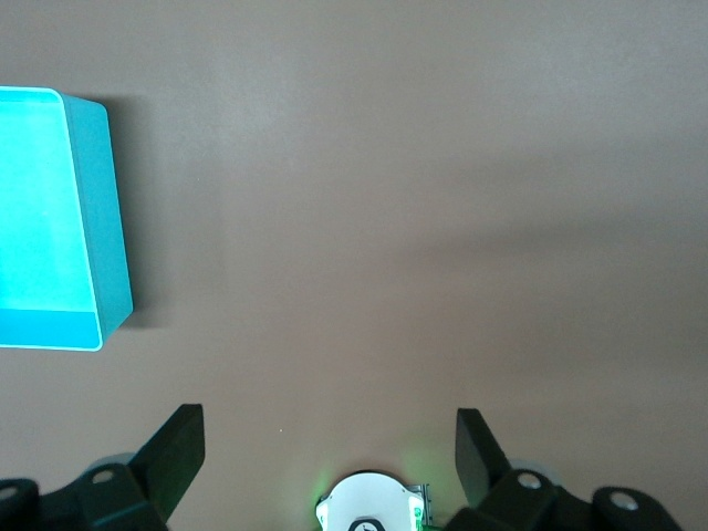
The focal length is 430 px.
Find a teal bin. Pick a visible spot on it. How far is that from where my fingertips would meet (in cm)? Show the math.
Where the fingertips would meet: at (330, 432), depth ≈ 16.4 cm
Teal bin: at (64, 284), depth ≈ 64.2 cm
Forward = object depth - fingertip depth = 64.2 - 16.4 = 47.8 cm
Right of the fingertips ≈ -43.2 cm
Down from the fingertips ≈ -4.0 cm
Straight-line distance = sqrt(forward^2 + right^2 + down^2) = sqrt(47.8^2 + (-43.2)^2 + (-4.0)^2) = 64.6 cm
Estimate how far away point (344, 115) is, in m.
0.564
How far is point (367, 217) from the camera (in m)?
0.603
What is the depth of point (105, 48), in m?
0.545
